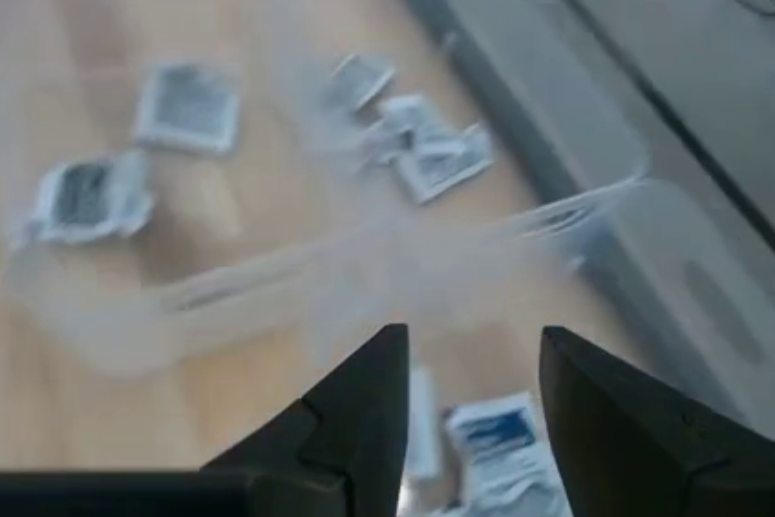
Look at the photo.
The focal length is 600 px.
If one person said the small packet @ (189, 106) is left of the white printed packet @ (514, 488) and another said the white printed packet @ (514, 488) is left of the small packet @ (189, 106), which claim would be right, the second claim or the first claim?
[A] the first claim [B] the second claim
[A]
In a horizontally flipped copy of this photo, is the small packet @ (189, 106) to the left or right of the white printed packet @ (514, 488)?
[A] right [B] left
[A]
